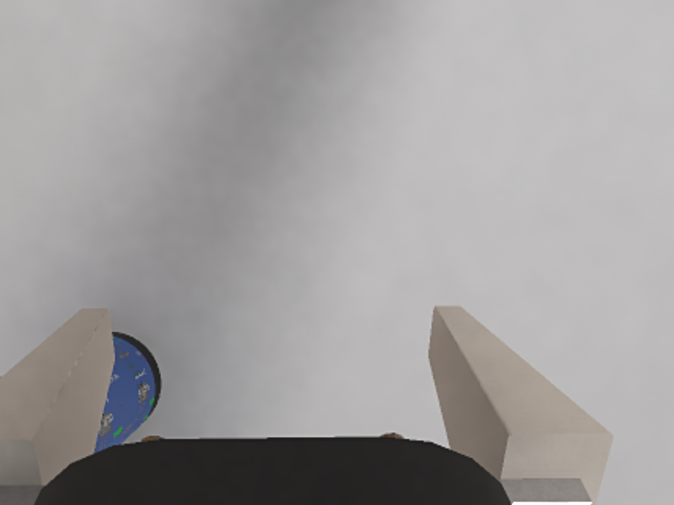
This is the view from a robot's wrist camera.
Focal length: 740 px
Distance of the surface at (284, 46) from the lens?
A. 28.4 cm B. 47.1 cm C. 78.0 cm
B. 47.1 cm
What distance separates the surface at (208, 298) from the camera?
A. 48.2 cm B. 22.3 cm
A. 48.2 cm
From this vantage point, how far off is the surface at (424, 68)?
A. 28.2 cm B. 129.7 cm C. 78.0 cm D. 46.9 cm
D. 46.9 cm
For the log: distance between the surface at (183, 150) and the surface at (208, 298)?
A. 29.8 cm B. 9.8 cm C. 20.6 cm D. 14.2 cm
B. 9.8 cm
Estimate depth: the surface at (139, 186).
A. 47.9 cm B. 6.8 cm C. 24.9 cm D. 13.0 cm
A. 47.9 cm
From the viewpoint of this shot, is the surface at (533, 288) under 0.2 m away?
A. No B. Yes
A. No
